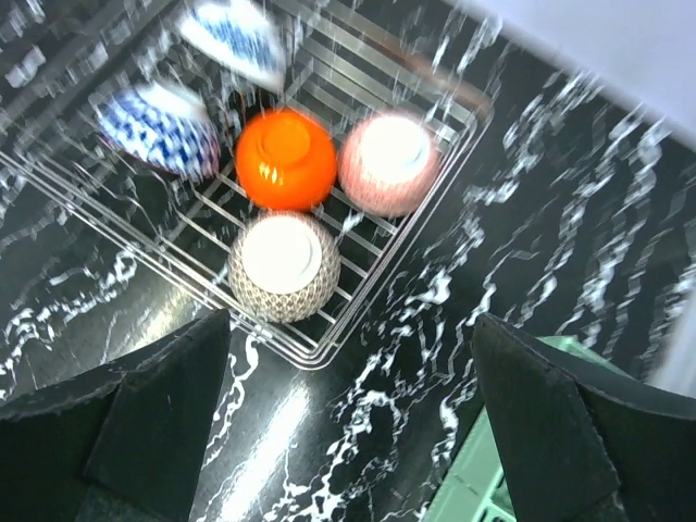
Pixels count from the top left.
Toward the brown patterned bowl at [284, 261], how far does the dish rack at [351, 71] need to go in each camera direction: left/right, up/down, forward/back? (in cm) Answer: Left by 6.2 cm; down by 24.2 cm; back by 14.2 cm
Is the brown patterned bowl at [284, 261] too wide to fit between the fingers when they open to 4.7 cm? Answer yes or no. Answer: Yes
